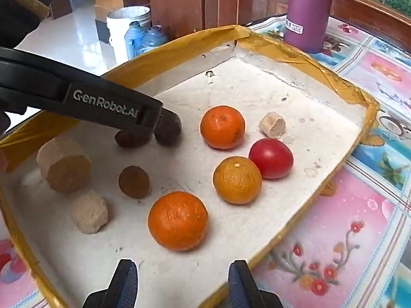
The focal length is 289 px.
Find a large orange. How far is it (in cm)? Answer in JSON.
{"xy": [177, 220], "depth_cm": 16.2}
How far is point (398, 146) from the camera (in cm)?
23.4
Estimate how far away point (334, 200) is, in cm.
19.8
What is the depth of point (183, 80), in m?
0.29
